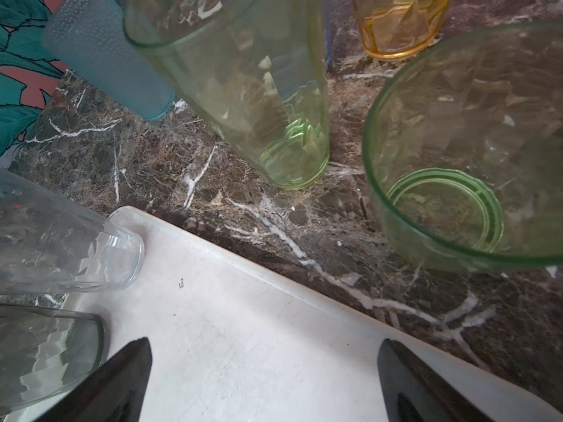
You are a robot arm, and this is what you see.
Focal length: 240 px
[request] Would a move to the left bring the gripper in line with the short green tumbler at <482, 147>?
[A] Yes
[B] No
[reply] [B] No
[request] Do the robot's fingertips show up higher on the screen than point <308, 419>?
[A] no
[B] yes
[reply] [B] yes
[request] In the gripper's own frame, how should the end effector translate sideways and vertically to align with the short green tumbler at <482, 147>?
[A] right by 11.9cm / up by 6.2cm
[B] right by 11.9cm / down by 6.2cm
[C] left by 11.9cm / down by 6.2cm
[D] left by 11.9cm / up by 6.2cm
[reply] [A] right by 11.9cm / up by 6.2cm
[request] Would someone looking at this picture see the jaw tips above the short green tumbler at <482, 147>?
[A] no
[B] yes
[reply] [A] no
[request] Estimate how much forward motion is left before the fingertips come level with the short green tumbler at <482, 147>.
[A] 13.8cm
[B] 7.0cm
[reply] [B] 7.0cm
